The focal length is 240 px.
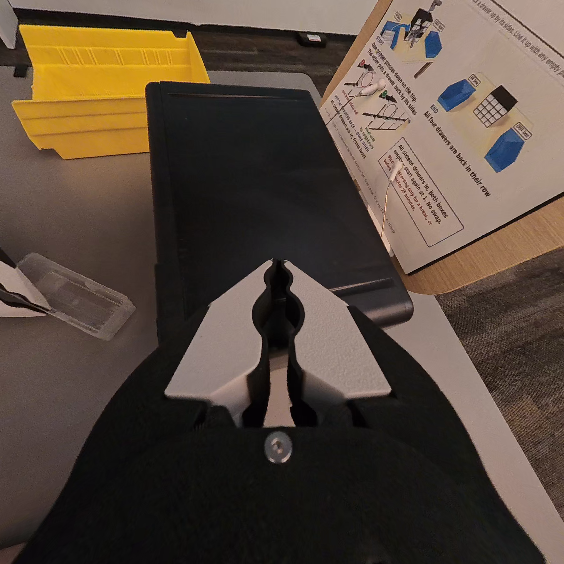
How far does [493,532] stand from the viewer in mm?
42

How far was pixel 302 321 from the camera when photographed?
8.9 cm

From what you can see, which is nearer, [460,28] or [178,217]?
[178,217]

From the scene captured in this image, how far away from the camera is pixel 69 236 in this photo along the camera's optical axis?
365 millimetres

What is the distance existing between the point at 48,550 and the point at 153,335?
1.042 feet

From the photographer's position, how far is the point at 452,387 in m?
0.363

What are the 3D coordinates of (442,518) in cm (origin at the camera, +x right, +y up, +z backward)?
(2.8, -4.1, -4.1)

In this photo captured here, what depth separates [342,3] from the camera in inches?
87.87

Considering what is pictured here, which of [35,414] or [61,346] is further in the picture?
[61,346]

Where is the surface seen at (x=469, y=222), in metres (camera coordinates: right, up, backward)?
(0.172, 0.054, -0.216)

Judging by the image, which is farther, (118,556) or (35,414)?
(35,414)

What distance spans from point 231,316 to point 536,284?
2097 millimetres

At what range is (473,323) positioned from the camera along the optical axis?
4.154 ft

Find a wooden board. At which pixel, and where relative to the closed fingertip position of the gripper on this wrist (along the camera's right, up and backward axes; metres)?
(488, 250), offset (0.183, 0.015, -0.055)

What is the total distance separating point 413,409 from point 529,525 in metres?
0.466

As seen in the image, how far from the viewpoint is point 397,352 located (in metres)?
0.076

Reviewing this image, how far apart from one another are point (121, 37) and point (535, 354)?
1.998 metres

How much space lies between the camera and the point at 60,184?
40.0 centimetres
